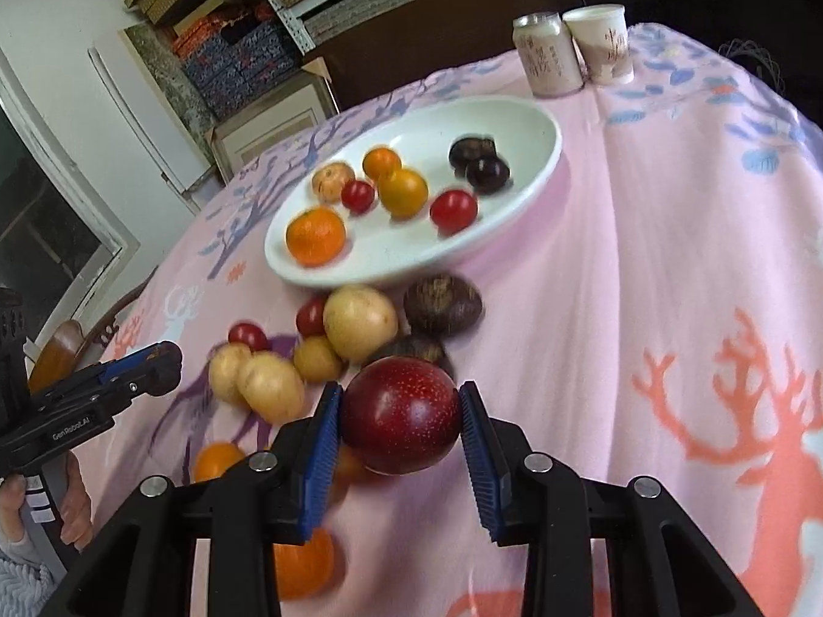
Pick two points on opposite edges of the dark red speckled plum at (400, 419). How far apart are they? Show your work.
True span ≈ 3.8 cm
Opposite edges: (392, 355), (407, 474)
Apparent span = √((407 − 392)² + (474 − 355)²) = 120 px
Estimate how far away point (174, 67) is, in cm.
121.3
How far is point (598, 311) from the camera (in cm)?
16.5
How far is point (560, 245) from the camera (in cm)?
20.6
